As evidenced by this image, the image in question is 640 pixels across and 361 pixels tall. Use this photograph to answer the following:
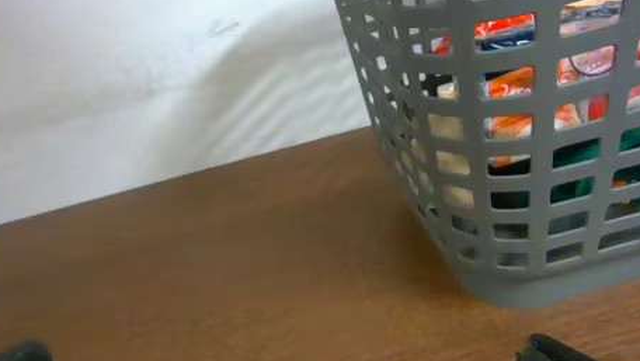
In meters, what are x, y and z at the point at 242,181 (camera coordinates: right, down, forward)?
(-0.098, 0.002, 0.569)

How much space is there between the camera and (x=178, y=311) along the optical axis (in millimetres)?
379

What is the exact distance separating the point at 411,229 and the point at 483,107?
0.205 m

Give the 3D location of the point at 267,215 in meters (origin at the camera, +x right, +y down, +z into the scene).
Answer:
(-0.057, 0.038, 0.485)

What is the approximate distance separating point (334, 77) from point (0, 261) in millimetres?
478

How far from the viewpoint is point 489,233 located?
0.266 meters

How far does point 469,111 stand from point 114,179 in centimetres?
54.6

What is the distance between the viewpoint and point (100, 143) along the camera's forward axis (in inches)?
23.75

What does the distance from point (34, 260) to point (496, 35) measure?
53.6 cm

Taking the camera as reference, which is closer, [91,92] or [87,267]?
[87,267]

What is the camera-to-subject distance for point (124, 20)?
54.0cm

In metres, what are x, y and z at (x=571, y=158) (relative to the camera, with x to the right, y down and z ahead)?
(0.126, -0.011, 0.234)

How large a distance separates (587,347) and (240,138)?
1.538ft

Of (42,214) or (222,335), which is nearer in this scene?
(222,335)

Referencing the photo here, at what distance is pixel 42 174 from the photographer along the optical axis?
2.012ft

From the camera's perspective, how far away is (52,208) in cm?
63.7

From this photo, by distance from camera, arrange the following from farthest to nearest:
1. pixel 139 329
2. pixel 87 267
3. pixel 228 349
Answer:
pixel 87 267 → pixel 139 329 → pixel 228 349

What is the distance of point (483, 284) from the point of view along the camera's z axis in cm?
30.6

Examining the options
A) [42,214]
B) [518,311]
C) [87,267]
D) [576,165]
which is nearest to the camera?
[576,165]

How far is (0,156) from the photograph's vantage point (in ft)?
1.954

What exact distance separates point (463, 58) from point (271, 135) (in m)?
0.442

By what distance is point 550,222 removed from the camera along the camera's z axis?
0.259 metres

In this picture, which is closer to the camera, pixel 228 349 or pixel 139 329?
pixel 228 349
